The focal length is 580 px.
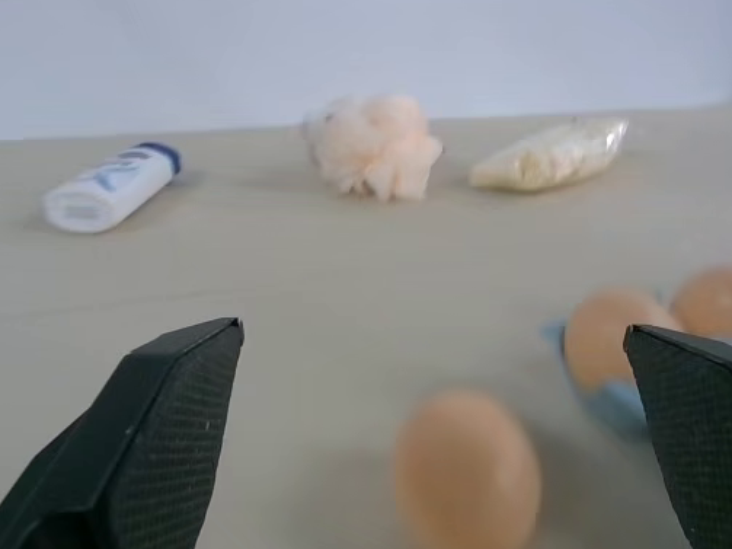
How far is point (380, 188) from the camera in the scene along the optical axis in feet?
1.453

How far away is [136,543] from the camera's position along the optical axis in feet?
0.204

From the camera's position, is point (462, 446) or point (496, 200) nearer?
point (462, 446)

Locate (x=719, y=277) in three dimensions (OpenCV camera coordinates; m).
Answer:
(0.126, 0.001, 0.198)

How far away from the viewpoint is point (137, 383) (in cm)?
7.1

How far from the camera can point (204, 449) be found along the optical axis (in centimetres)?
8.2

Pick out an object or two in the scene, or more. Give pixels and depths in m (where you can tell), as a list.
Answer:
- egg carton (603,395)
- loose egg (467,479): 0.139 m

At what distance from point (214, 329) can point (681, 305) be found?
0.176m

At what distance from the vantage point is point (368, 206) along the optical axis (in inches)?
17.48

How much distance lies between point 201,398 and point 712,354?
0.234 ft

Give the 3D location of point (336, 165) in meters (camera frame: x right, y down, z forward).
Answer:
(-0.022, -0.084, 0.450)

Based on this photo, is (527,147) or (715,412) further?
(527,147)

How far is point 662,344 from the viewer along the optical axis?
3.43 inches

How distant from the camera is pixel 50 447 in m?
0.064

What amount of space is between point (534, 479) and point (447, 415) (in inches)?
1.09

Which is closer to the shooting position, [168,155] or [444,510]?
[444,510]

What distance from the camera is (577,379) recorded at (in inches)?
7.52

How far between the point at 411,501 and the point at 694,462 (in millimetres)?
83
